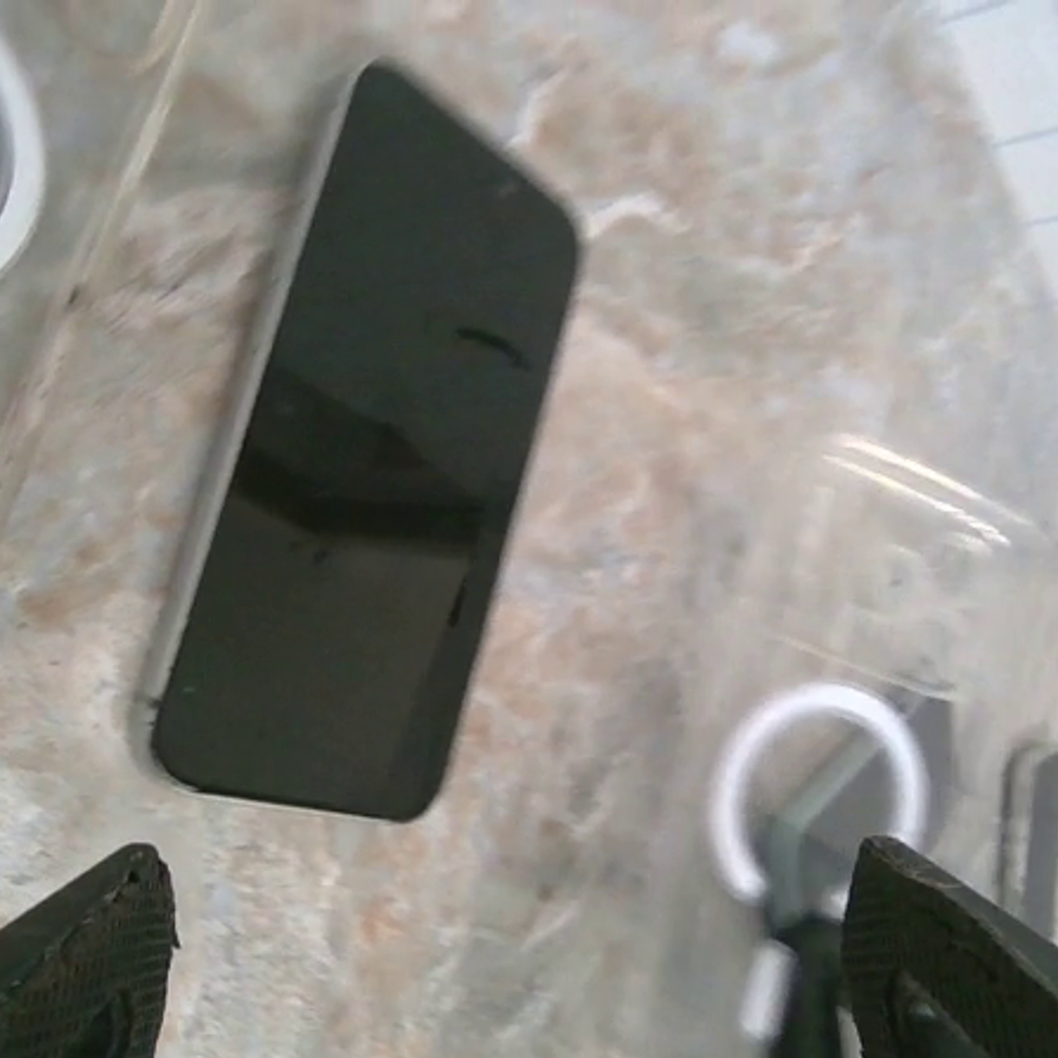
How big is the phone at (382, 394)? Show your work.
Physical size ≈ 14.3 cm
Edges: (273, 800), (457, 119)
Size in pixels = sqrt((457 - 273)^2 + (800 - 119)^2) = 705 px
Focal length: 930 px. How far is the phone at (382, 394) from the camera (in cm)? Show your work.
Depth = focal length * physical size / size in pixels = 930 * 14.3 / 705 = 18.9 cm
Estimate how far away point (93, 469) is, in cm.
15.6
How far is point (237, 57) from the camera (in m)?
0.170
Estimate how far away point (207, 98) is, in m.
0.166
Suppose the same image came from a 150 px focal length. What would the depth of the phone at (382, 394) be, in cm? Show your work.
Depth = focal length * physical size / size in pixels = 150 * 14.3 / 705 = 3.0 cm
